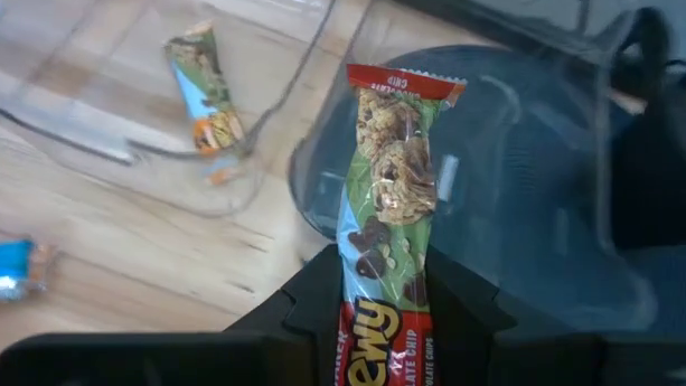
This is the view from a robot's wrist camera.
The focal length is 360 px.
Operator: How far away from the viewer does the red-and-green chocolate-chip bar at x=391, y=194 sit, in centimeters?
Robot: 9.9 centimeters
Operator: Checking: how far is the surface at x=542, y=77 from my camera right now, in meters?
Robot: 0.361 meters
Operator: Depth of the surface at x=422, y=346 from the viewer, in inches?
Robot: 3.2 inches
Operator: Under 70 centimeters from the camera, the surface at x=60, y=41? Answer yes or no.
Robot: Yes
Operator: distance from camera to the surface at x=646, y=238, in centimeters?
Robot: 27.7 centimeters
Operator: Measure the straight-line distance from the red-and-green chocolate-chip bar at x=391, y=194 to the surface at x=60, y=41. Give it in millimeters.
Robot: 315 millimeters
